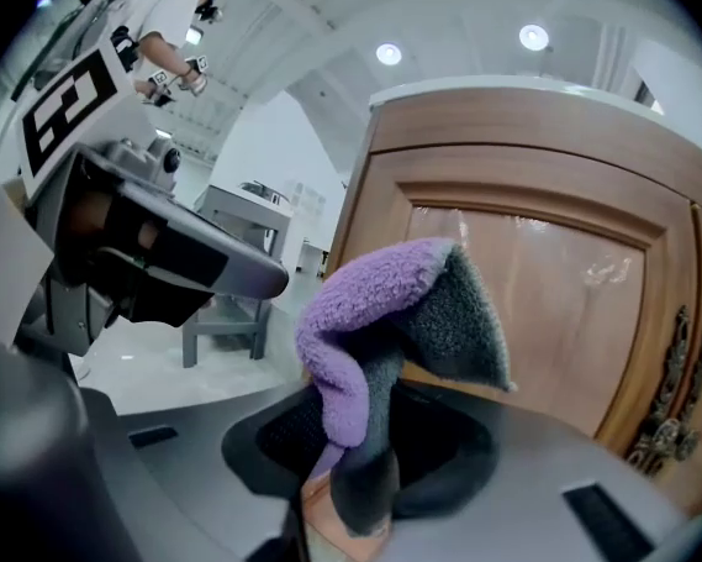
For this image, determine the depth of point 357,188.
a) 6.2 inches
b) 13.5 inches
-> a) 6.2 inches
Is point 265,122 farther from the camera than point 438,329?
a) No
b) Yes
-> b) Yes
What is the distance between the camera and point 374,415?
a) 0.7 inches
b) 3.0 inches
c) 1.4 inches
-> b) 3.0 inches
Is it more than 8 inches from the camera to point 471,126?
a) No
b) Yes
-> a) No
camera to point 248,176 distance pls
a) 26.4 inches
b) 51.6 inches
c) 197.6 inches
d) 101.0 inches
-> d) 101.0 inches
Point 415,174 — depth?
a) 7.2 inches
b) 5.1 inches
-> b) 5.1 inches
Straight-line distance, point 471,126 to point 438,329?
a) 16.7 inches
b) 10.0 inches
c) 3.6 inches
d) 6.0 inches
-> d) 6.0 inches
